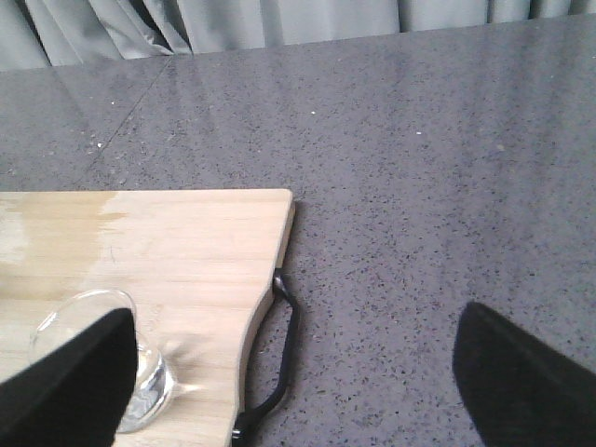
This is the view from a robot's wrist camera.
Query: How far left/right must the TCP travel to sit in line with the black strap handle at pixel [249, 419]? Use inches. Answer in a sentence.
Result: The TCP must translate sideways to align with the black strap handle at pixel [249, 419], by 1.0 inches to the left.
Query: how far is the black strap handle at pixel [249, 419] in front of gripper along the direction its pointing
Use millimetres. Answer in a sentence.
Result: The along-axis distance from the fingertips to the black strap handle at pixel [249, 419] works out to 81 millimetres.
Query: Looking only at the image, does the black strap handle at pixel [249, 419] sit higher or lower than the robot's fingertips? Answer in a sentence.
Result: In the image, the black strap handle at pixel [249, 419] appears lower than the robot's fingertips.
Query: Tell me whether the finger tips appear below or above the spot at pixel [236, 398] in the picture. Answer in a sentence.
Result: The finger tips appear above the spot at pixel [236, 398] in the picture.
